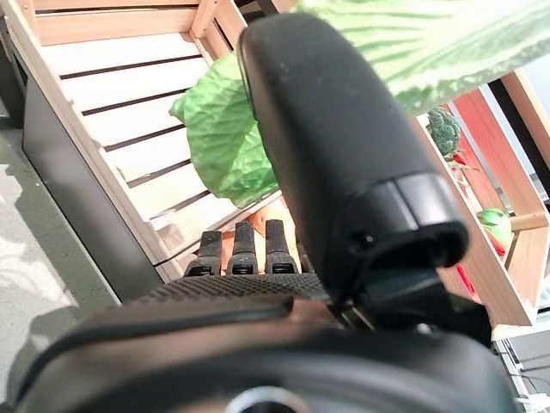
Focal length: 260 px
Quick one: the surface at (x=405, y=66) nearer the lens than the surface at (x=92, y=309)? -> Yes
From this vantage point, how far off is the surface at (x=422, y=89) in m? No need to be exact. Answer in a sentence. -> The camera's distance to the surface at (x=422, y=89) comes out to 0.12 meters.
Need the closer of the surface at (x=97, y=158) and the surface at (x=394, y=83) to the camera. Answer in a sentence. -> Of the surface at (x=97, y=158) and the surface at (x=394, y=83), nearest the camera position is the surface at (x=394, y=83).
